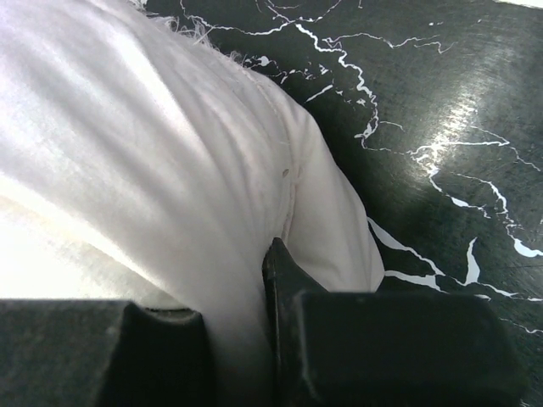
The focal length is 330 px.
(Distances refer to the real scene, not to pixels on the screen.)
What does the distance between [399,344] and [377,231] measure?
152mm

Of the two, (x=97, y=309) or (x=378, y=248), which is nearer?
(x=97, y=309)

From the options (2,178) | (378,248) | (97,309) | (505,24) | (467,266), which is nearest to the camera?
(97,309)

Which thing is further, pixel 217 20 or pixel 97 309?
pixel 217 20

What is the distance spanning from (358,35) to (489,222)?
0.370ft

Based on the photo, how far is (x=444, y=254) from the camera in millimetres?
164

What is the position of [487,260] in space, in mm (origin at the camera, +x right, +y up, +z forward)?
(100, -25, 154)

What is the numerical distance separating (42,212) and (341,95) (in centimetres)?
15.0

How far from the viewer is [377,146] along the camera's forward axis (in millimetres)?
174

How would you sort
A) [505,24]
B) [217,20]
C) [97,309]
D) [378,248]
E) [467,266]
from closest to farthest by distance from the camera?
[97,309] < [505,24] < [467,266] < [378,248] < [217,20]

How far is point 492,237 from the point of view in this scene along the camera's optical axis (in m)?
0.151

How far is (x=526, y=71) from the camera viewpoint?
13.6cm

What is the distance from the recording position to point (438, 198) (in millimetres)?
162

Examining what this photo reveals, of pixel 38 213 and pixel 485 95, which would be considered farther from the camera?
pixel 485 95

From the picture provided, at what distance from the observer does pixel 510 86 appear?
14.0 centimetres

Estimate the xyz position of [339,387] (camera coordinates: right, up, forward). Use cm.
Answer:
(0.7, -1.9, 3.4)

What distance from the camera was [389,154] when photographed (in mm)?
172

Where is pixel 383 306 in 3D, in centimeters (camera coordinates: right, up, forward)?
(1.2, -1.1, 3.7)

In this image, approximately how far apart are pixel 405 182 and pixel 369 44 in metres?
0.073

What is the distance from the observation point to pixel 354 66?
0.175m

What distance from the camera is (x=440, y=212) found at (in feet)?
0.531

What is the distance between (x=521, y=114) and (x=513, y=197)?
35mm

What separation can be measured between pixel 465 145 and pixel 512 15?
54mm
